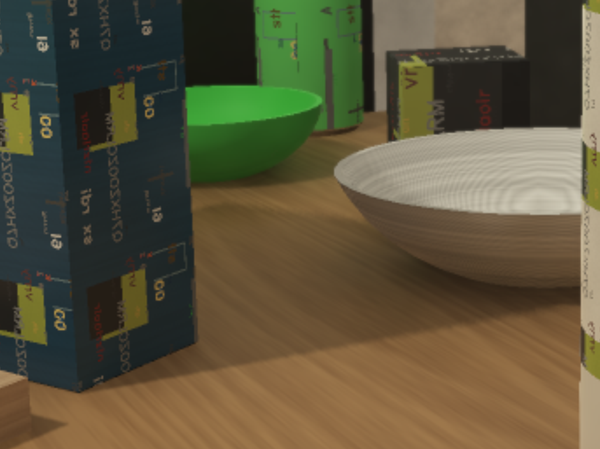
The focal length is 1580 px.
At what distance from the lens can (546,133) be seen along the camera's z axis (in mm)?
752

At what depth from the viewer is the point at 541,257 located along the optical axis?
606mm

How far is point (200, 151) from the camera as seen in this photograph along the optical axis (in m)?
0.822

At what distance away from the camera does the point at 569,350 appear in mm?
566

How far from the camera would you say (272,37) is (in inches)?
38.12

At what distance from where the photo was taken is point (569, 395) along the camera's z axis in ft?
1.710

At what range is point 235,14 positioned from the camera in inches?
43.96

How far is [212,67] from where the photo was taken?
1118mm

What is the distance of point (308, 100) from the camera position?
899mm

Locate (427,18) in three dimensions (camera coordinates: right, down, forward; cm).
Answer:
(14.1, -22.8, 175.2)

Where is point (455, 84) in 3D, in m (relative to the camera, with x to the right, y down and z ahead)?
(0.081, -0.073, 0.827)
